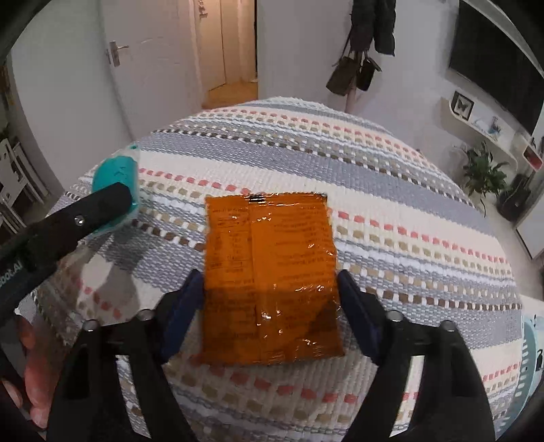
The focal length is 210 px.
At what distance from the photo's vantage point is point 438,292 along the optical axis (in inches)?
4.39

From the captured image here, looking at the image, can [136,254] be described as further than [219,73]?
No

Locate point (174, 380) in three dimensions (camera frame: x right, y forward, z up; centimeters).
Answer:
(-5.4, 8.2, -8.9)

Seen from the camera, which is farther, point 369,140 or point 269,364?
point 369,140

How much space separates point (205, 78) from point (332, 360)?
2.91m

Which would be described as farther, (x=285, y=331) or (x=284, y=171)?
(x=284, y=171)

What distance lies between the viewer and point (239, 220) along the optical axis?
137 mm

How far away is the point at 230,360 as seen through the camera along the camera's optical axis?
9.0 centimetres

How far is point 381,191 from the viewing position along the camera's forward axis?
6.53 inches

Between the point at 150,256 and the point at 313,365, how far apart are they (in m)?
0.12

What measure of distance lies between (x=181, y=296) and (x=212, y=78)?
3028 mm

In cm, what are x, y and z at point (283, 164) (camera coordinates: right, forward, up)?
(1.0, 18.0, 5.0)

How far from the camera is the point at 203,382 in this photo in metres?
0.08

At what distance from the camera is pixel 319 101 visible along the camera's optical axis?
134.3 centimetres

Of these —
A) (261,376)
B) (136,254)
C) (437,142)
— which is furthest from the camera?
(437,142)

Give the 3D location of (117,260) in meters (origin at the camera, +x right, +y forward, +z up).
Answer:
(-0.113, 0.122, -0.029)

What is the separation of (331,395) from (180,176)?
0.20 meters

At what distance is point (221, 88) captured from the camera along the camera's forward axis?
7.909 feet

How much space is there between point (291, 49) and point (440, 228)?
4.992 feet

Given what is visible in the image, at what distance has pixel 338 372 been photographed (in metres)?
0.09

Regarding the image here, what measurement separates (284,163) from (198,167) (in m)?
0.08

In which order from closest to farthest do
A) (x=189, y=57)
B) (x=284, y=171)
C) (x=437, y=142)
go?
1. (x=284, y=171)
2. (x=437, y=142)
3. (x=189, y=57)

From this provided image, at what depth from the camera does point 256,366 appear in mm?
92
